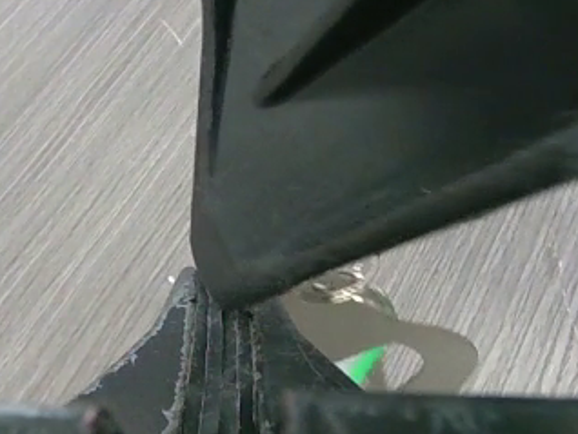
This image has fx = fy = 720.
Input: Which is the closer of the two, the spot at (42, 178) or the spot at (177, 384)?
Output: the spot at (177, 384)
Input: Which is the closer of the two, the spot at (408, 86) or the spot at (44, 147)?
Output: the spot at (408, 86)
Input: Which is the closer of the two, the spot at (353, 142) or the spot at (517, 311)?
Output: the spot at (353, 142)
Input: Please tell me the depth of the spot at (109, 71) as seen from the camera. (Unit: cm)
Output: around 40.0 centimeters
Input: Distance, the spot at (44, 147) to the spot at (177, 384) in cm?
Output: around 31.7 centimeters
